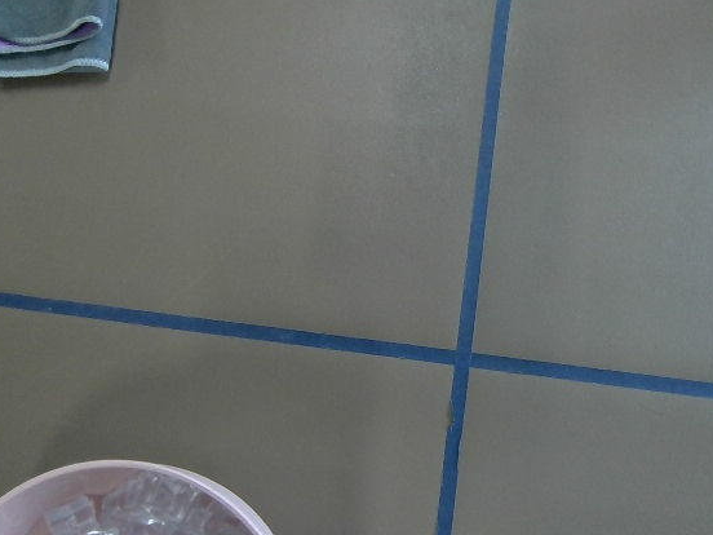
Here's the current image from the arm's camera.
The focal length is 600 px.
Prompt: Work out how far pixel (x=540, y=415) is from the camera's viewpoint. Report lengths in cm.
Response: Around 38.8 centimetres

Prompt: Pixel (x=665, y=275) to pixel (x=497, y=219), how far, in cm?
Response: Around 11.9 centimetres

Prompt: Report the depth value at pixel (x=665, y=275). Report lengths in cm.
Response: Around 39.6 centimetres

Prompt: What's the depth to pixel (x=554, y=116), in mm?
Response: Around 421 millimetres

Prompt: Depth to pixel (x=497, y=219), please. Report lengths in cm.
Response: Around 41.2 centimetres

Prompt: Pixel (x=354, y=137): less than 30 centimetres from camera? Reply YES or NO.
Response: NO

